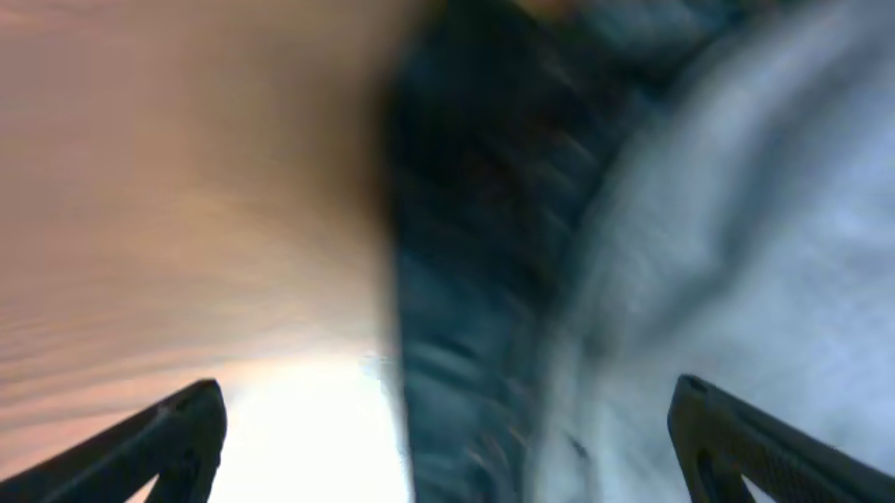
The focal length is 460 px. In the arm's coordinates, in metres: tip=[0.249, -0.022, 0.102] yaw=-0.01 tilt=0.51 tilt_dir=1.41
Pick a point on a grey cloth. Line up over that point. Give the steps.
Grey cloth: pixel (734, 292)
Spot straight below the gripper: (423, 344)
Offset right in the picture ≈ 0.153 m
Offset up in the picture ≈ 0.025 m
Picture right, in the arm's axes = (cos(yaw), sin(yaw)) = (cos(-0.01), sin(-0.01)) = (1.000, -0.010)
Picture up, in the arm's axes = (-sin(yaw), cos(yaw)) = (0.010, 1.000)
Move = offset right * picture right + offset up * picture up = 0.153 * (1.000, -0.010) + 0.025 * (0.010, 1.000) = (0.153, 0.023) m
Goal = tip + move = (0.249, -0.022) + (0.153, 0.023) = (0.402, 0.001) m
Distance to move = sqrt(0.153^2 + 0.023^2) = 0.155 m
Already lined up (within 0.02 m)? 0.155 >= 0.02, so no
